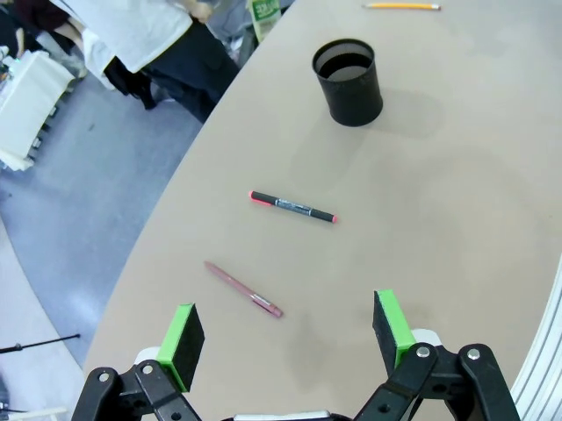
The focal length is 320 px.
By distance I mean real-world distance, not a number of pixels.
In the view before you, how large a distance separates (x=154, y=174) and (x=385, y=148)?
185.6 centimetres

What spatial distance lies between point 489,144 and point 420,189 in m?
0.125

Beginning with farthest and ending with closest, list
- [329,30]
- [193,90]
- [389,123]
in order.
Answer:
[193,90] → [329,30] → [389,123]

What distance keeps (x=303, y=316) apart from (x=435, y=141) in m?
0.292

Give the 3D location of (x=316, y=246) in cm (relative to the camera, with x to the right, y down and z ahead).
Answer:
(4.5, 3.9, 41.0)

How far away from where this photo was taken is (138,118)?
228.1cm

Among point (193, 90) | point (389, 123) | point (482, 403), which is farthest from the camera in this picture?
point (193, 90)

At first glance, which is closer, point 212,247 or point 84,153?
point 212,247

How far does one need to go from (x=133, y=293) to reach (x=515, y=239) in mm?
577

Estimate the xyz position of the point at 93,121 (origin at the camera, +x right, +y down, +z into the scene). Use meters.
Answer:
(-1.811, -0.912, 2.602)

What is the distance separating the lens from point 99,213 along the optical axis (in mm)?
2096

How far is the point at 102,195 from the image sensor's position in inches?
84.57

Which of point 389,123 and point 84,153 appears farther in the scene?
point 84,153

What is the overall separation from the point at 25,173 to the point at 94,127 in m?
1.589

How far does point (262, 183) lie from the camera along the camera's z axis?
0.472 m

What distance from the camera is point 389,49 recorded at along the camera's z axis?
0.471 metres

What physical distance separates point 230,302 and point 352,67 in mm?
372

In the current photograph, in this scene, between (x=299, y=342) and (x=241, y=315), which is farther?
(x=241, y=315)

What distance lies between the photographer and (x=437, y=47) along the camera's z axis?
1.440ft

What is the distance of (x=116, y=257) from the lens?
6.180ft

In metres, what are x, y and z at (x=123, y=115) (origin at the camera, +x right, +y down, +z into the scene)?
(-1.354, -0.862, 2.399)

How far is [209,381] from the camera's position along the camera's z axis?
39.8 centimetres

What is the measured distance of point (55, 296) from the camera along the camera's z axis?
204.3 cm
